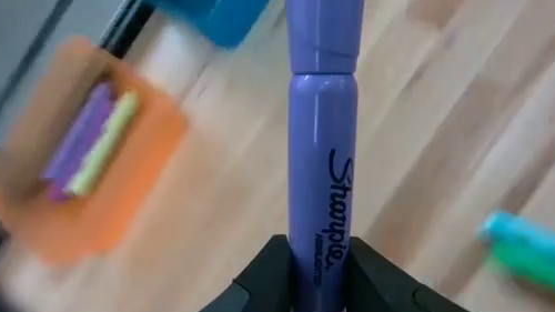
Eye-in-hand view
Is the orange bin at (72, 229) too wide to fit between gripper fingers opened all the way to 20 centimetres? no
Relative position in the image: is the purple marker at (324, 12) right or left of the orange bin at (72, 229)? right
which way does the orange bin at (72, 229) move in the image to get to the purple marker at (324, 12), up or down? up
